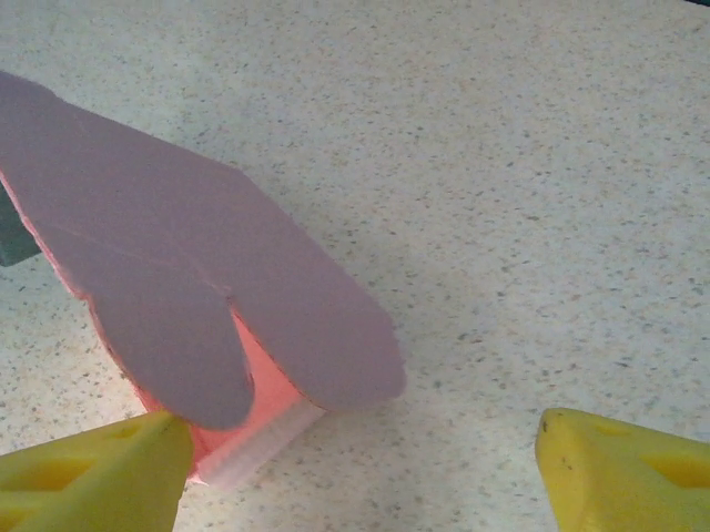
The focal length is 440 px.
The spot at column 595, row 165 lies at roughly 11.8 inches from the camera.
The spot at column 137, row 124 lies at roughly 13.9 inches from the camera.
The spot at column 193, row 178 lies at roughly 7.9 inches from the camera.
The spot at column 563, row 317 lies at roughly 9.9 inches from the camera.
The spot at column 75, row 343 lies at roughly 10.4 inches from the camera.
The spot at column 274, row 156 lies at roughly 12.8 inches from the camera.
